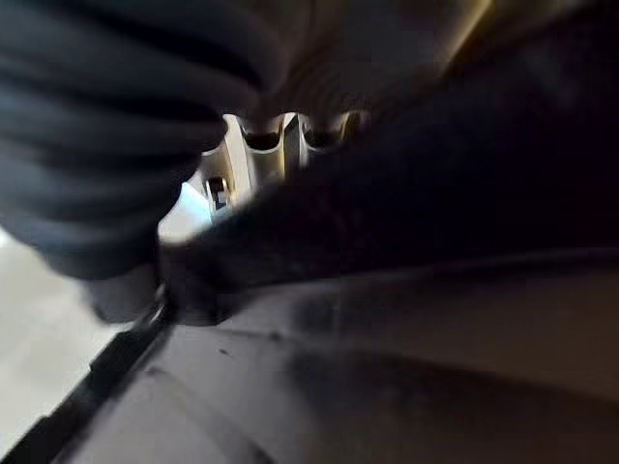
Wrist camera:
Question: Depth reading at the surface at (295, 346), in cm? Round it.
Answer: ~10 cm

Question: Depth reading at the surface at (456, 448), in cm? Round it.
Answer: ~6 cm

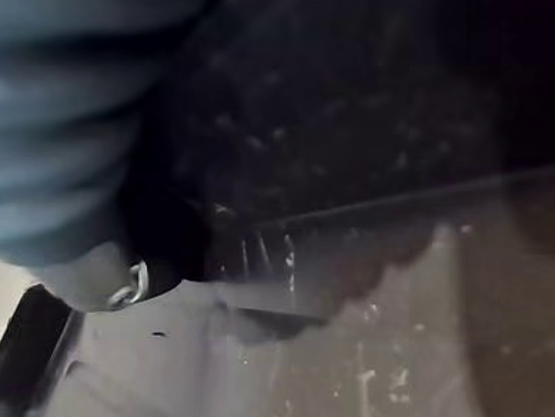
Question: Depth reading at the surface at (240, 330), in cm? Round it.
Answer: ~12 cm

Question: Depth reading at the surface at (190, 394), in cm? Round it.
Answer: ~12 cm

